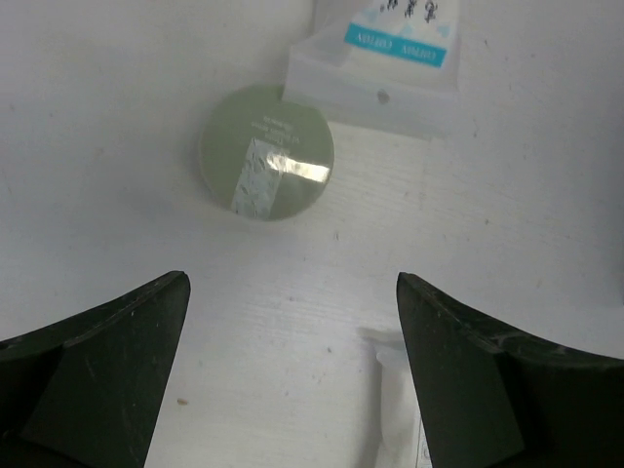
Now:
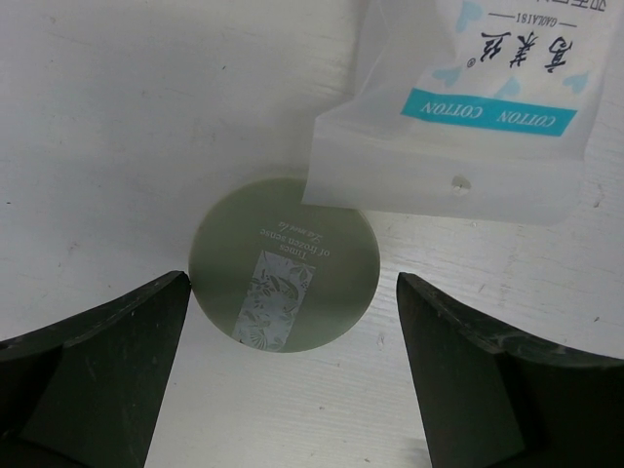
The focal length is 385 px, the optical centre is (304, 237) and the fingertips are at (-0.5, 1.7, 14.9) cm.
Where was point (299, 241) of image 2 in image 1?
[278, 130]
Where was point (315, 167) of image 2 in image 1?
[290, 78]
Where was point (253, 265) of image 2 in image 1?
[245, 149]
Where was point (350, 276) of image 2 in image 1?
[314, 159]
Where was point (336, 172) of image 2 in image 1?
[304, 82]
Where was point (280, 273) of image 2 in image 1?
[265, 155]
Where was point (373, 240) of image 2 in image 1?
[329, 133]
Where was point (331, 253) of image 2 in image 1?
[300, 141]
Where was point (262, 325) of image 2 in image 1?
[253, 197]
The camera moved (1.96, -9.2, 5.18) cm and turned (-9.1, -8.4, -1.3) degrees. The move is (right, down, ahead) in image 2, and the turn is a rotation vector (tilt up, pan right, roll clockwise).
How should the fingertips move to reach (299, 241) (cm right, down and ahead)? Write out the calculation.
Match in image 1: (278, 130)
Lens distortion: small
Without the rotation = (278, 130) rotated by (9.1, 8.4, 1.3) degrees = (338, 60)
Parallax in y = 60 − 241 = -181 px
Pixels from centre = 60 − 237 = -177 px
Depth = (focal length × move down − pixels from centre × move ahead) / parallax = (385 × (-9.2) − (-177) × 5.18) / (-181) = (-3542 − (-916.86)) / (-181) = -2625.14 / (-181) = 14.5 cm
Right of the camera = (x − centre x) × depth / focal length = (299 − 304) × 14.5 / 385 = -0.2 cm
Down from the camera = (y − centre y) × depth / focal length = (241 − 237) × 14.5 / 385 = 0.2 cm
From the fingertips = (right, down, depth) − fingertips = (-0.2, 0.2, 14.5) − (-0.5, 1.7, 14.9) = (0.3, -1.5, -0.4) cm
If I closed now, would that point be between the fingertips? maybe
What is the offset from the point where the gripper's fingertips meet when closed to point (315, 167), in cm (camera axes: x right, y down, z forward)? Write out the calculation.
Match in image 1: (290, 78)
Lens distortion: small
Without the rotation = (290, 78) rotated by (9.1, 8.4, 1.3) degrees = (353, 0)
Parallax in y = 0 − 167 = -167 px
Pixels from centre = 0 − 237 = -237 px
Depth = (focal length × move down − pixels from centre × move ahead) / parallax = (385 × (-9.2) − (-237) × 5.18) / (-167) = (-3542 − (-1227.66)) / (-167) = -2314.34 / (-167) = 13.9 cm
Right of the camera = (x − centre x) × depth / focal length = (315 − 304) × 13.9 / 385 = 0.4 cm
Down from the camera = (y − centre y) × depth / focal length = (167 − 237) × 13.9 / 385 = -2.5 cm
From the fingertips = (right, down, depth) − fingertips = (0.4, -2.5, 13.9) − (-0.5, 1.7, 14.9) = (0.9, -4.2, -1.0) cm
If I closed now, would that point be between the fingertips? no
